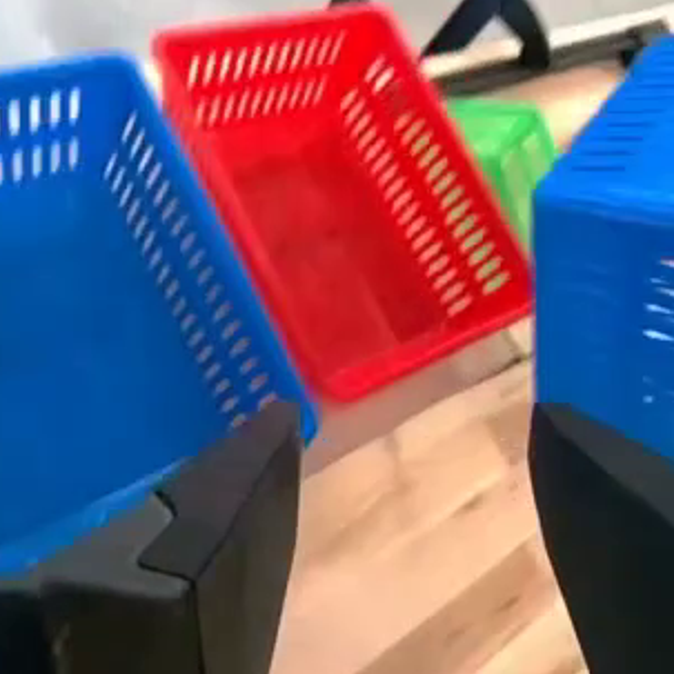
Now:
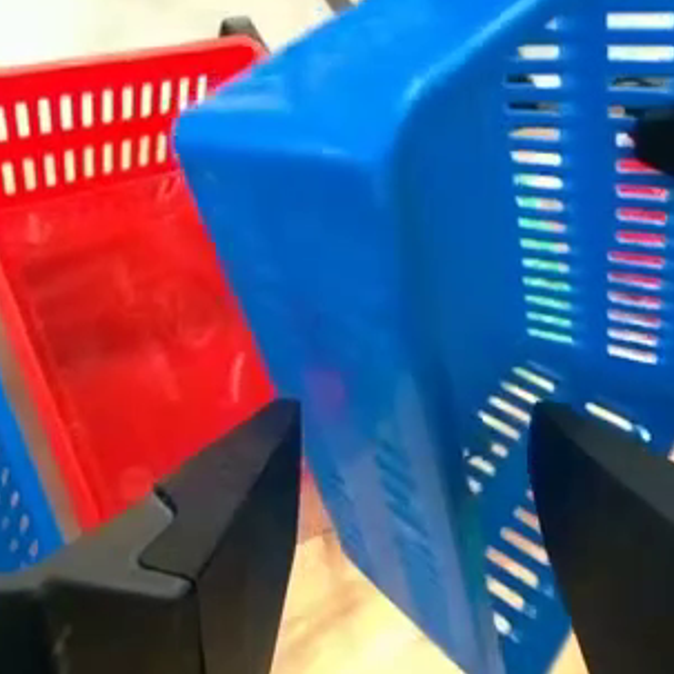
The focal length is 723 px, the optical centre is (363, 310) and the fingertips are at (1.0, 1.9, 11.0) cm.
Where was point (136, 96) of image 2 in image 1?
[288, 53]
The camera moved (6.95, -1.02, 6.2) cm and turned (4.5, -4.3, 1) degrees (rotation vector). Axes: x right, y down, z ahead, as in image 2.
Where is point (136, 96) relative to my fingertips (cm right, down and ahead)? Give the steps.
Match in image 1: (288, 53)
Lens distortion: small
Without the rotation = (288, 53) rotated by (-4.5, 4.3, -1) degrees = (340, 117)
Parallax in x = 340 - 136 = 204 px
Pixels from centre = 340 - 363 = -23 px
Depth = (focal length * move right - pixels from centre * move ahead) / parallax = (723 * 6.95 - (-23) * 6.2) / 204 = (5024.85 - (-142.6)) / 204 = 5167.45 / 204 = 25.3 cm
Right of the camera = (x - centre x) * depth / focal length = (136 - 363) * 25.3 / 723 = -7.9 cm
Down from the camera = (y - centre y) * depth / focal length = (96 - 310) * 25.3 / 723 = -7.5 cm
Offset = (right, down, depth) - fingertips = (-7.9, -7.5, 25.3) - (1.0, 1.9, 11.0) = (-8.9, -9.4, 14.3) cm
Between the fingers? no
